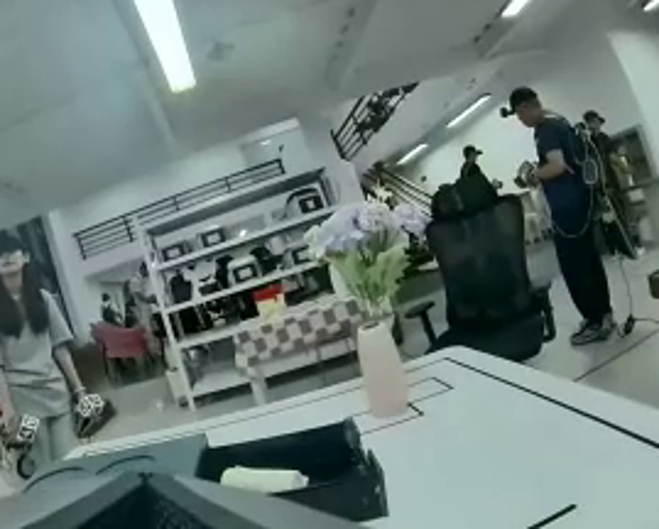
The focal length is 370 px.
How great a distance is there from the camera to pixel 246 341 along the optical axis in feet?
6.880

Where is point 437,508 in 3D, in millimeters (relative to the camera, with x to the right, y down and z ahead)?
(113, 208, 317)

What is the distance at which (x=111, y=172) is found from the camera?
12.684 ft

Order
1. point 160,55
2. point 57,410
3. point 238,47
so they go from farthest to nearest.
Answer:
point 238,47
point 160,55
point 57,410

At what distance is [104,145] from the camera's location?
3.358 meters

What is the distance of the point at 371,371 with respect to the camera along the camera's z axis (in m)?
0.529

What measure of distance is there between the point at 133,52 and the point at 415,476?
270.9cm

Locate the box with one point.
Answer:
(314, 478)

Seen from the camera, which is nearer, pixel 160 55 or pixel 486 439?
pixel 486 439

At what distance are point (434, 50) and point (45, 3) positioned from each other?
420.5cm

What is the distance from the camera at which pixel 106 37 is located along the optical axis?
2042 mm

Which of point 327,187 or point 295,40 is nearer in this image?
point 295,40

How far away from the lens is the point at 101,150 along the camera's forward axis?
135.26 inches

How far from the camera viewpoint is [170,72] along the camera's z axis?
7.385ft

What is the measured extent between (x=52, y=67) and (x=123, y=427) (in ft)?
10.784

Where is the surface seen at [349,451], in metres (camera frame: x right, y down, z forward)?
(0.036, 0.223, 0.441)

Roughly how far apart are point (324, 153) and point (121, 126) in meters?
2.188

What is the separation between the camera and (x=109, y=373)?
14.692 ft
